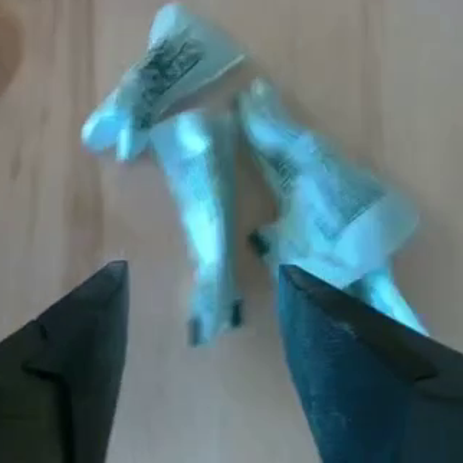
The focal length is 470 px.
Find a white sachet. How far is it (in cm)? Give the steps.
Pixel: (194, 52)
Edges: (89, 147), (211, 25)
Size in the image = √((211 − 89)² + (147 − 25)²) = 173 px
Physical size ≈ 5.2 cm
Depth = focal length × physical size / size in the image = 470 × 5.2 / 173 = 14.1 cm
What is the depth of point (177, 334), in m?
0.13
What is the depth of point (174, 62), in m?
0.13
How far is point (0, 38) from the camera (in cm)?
14.0
